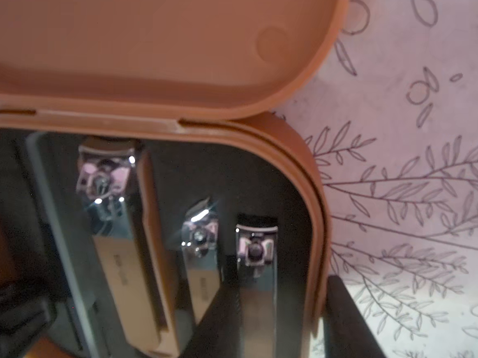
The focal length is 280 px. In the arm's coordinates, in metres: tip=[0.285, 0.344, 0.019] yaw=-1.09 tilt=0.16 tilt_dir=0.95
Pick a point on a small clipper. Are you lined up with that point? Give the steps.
Small clipper: pixel (255, 239)
Going straight down, the gripper lands at: (281, 297)
Gap right in the picture ≈ -0.008 m
Gap up in the picture ≈ 0.027 m
Picture right, in the arm's axes = (cos(yaw), sin(yaw)) = (cos(-1.09), sin(-1.09)) = (0.462, -0.887)
Picture up, in the arm's axes = (-sin(yaw), cos(yaw)) = (0.887, 0.462)
Move = gap right · picture right + gap up · picture up = -0.008 · (0.462, -0.887) + 0.027 · (0.887, 0.462) = (0.020, 0.020) m
Goal = tip + move = (0.285, 0.344) + (0.020, 0.020) = (0.305, 0.364) m
Length of the move = √(0.020² + 0.020²) = 0.028 m
Lined up (within 0.02 m)? 0.028 ≥ 0.02, so no
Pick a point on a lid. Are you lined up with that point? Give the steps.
Lid: pixel (151, 6)
Going straight down, the gripper lands at: (281, 297)
Gap right in the picture ≈ -0.033 m
Gap up in the picture ≈ 0.086 m
Picture right, in the arm's axes = (cos(yaw), sin(yaw)) = (cos(-1.09), sin(-1.09)) = (0.462, -0.887)
Picture up, in the arm's axes = (-sin(yaw), cos(yaw)) = (0.887, 0.462)
Move = gap right · picture right + gap up · picture up = -0.033 · (0.462, -0.887) + 0.086 · (0.887, 0.462) = (0.061, 0.069) m
Goal = tip + move = (0.285, 0.344) + (0.061, 0.069) = (0.346, 0.413) m
Length of the move = √(0.061² + 0.069²) = 0.092 m
Lined up (within 0.02 m)? 0.092 ≥ 0.02, so no
